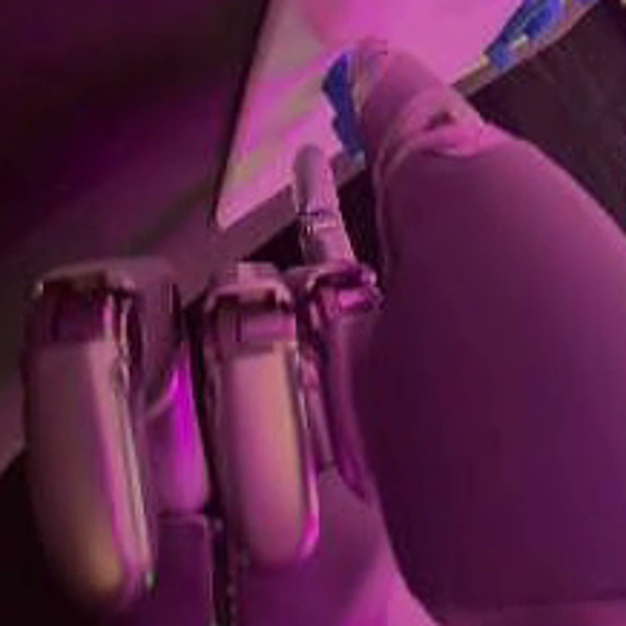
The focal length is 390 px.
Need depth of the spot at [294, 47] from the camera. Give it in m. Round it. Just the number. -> 0.10
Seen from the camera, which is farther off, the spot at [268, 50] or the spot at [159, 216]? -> spot at [159, 216]
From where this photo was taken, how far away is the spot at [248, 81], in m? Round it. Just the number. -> 0.11
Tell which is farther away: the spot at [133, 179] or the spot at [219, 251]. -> spot at [219, 251]
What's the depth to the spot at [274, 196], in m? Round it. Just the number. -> 0.23
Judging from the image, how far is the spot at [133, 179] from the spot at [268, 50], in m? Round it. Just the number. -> 0.05
